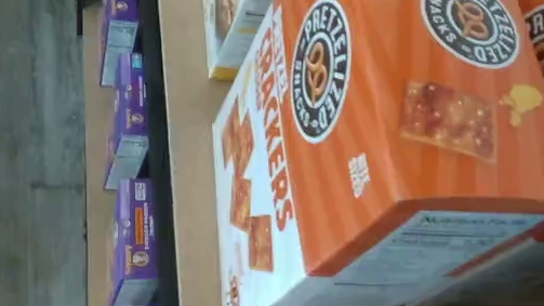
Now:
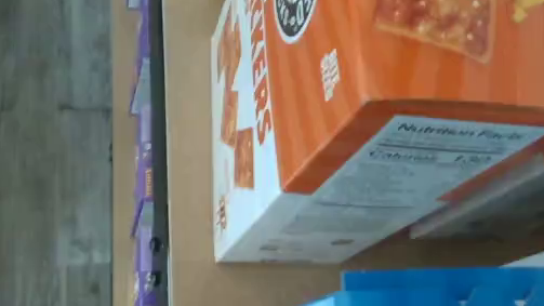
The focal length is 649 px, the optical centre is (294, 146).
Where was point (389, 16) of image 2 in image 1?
[411, 127]
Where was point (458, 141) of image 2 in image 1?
[469, 228]
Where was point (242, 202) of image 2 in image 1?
[259, 284]
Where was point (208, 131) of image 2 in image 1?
[213, 214]
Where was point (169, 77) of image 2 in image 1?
[174, 164]
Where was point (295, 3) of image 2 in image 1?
[317, 109]
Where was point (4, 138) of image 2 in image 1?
out of view
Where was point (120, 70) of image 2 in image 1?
[94, 147]
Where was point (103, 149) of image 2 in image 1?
[76, 226]
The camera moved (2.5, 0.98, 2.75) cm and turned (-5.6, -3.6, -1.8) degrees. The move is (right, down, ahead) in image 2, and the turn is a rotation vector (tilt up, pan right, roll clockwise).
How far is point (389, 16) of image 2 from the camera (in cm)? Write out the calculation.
Same point in image 1: (411, 127)
Lens distortion: small
Corrected for the turn = (411, 127) rotated by (5.6, 3.6, 1.8) degrees = (456, 67)
Disparity in x = 456 - 389 = 67 px
Pixels from centre = 456 - 294 = 162 px
Depth = (focal length * move right - pixels from centre * move ahead) / disparity = (649 * 2.5 - 162 * 2.75) / 67 = (1622.5 - 445.5) / 67 = 1177 / 67 = 17.6 cm
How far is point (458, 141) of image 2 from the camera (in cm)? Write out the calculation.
Same point in image 1: (469, 228)
Lens distortion: small
Corrected for the turn = (469, 228) rotated by (5.6, 3.6, 1.8) degrees = (510, 171)
Disparity in x = 510 - 458 = 52 px
Pixels from centre = 510 - 294 = 216 px
Depth = (focal length * move right - pixels from centre * move ahead) / disparity = (649 * 2.5 - 216 * 2.75) / 52 = (1622.5 - 594) / 52 = 1028.5 / 52 = 19.8 cm
